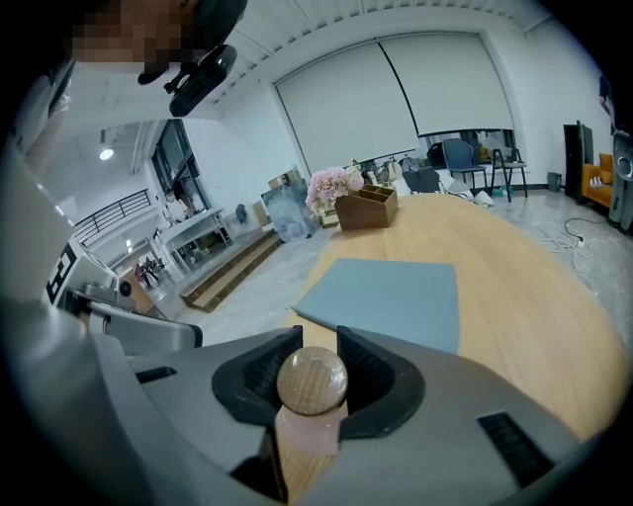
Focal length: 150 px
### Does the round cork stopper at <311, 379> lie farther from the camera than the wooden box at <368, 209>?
No

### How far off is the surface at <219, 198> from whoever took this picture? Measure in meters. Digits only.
3.004

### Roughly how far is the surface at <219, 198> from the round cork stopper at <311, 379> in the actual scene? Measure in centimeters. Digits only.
400.1

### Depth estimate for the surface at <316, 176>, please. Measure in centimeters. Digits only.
39.9

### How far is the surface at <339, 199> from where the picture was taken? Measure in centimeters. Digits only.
44.1

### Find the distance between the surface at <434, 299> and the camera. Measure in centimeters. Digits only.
16.5

